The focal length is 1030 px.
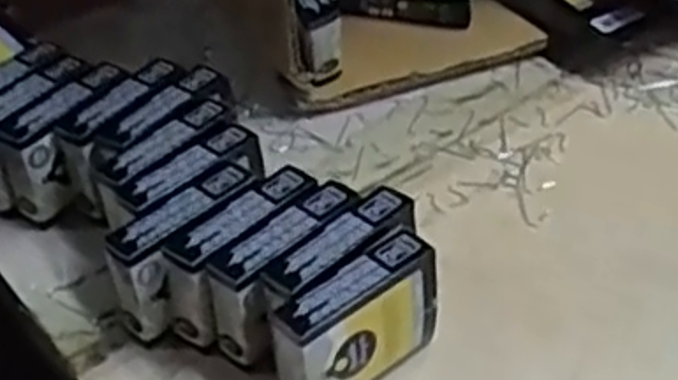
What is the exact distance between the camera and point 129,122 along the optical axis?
1.597ft

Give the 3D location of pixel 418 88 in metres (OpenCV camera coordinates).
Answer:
(0.045, -0.058, 0.590)

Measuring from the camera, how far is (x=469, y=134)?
0.564 metres

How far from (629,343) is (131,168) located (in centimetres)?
23.0

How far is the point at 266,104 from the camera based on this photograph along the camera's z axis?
0.582 m

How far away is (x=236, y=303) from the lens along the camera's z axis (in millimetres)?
414

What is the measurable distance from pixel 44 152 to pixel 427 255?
19.5 centimetres

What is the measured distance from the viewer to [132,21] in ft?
2.135

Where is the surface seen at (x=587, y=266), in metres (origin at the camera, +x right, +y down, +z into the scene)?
(0.114, 0.035, 0.483)

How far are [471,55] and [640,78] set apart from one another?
96 mm

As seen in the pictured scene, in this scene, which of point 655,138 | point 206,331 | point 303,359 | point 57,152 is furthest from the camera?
point 655,138

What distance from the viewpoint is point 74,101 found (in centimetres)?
50.0

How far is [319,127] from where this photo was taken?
57.2 centimetres

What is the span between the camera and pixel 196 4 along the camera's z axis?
2.190 ft

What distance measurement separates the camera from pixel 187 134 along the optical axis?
1.562 ft

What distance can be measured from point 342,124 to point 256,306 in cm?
18.3

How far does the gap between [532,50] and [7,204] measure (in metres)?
0.308

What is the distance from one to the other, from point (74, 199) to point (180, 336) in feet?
0.335

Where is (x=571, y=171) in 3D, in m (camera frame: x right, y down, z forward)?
(0.119, -0.009, 0.534)

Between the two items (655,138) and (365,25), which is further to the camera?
(365,25)

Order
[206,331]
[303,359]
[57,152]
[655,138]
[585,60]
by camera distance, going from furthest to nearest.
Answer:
[585,60] > [655,138] > [57,152] > [206,331] > [303,359]

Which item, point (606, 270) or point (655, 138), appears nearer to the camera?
point (606, 270)
